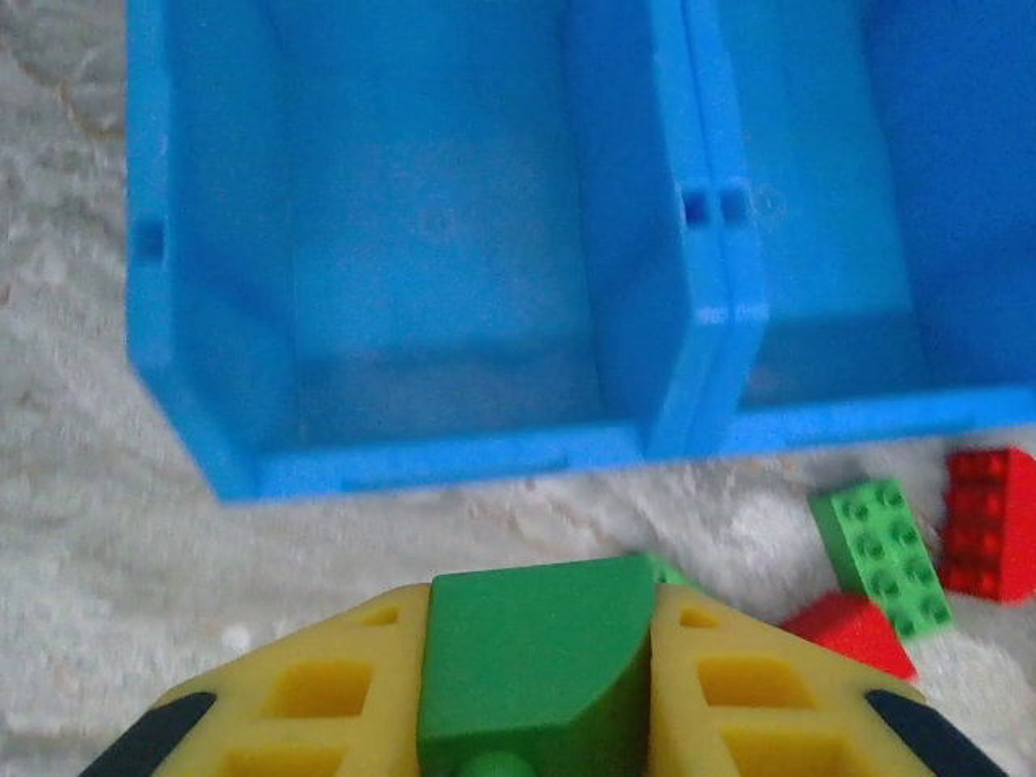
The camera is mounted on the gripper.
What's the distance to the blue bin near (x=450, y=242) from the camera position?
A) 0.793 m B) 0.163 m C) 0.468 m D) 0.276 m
D
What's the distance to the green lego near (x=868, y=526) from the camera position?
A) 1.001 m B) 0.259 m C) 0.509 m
B
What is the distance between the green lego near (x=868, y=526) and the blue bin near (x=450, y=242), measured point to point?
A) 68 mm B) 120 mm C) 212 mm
C
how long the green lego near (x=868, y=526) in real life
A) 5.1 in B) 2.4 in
B
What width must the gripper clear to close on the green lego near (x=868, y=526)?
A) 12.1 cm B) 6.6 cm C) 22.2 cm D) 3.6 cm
D
